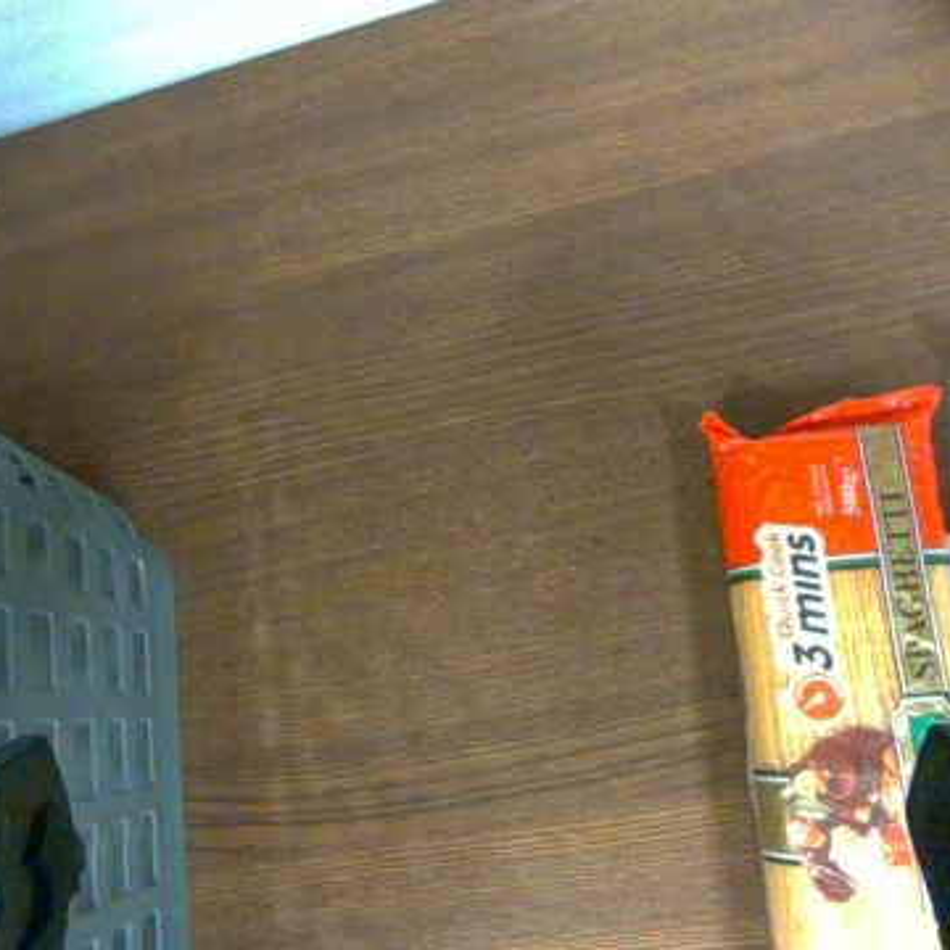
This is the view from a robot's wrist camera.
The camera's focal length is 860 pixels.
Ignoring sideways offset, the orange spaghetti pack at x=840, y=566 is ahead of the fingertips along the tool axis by 0.204 metres.
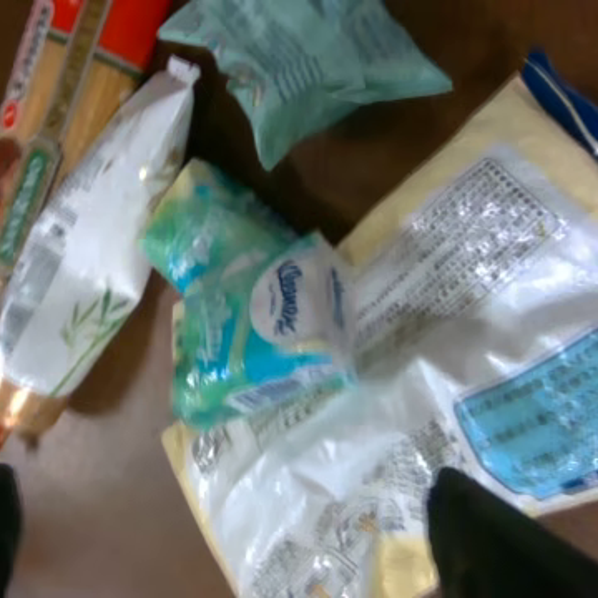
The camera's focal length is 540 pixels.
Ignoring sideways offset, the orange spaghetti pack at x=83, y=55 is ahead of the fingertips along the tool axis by 0.231 metres.
